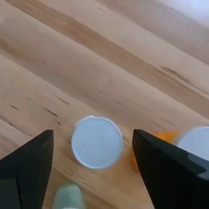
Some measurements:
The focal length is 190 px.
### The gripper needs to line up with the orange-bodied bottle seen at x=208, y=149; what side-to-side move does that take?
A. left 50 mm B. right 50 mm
B.

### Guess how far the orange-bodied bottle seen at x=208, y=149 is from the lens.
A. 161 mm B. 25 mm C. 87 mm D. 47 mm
C.

